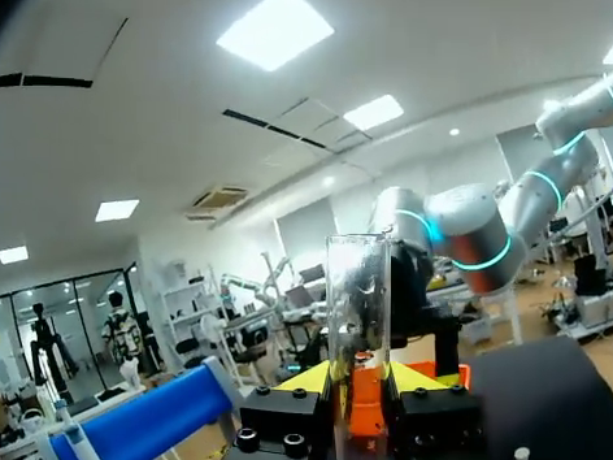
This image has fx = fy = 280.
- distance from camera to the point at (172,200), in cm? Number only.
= 370.6
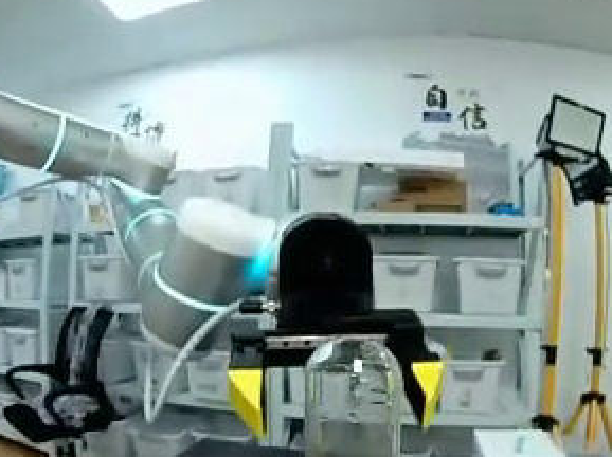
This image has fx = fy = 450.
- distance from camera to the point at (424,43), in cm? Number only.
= 251.2
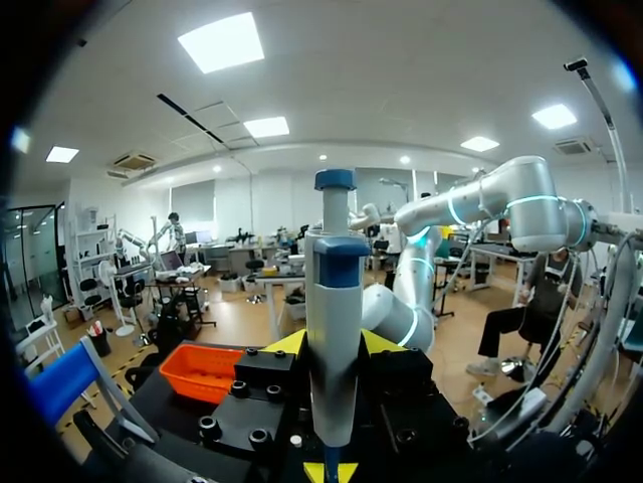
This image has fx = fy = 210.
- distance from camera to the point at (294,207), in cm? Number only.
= 475.7
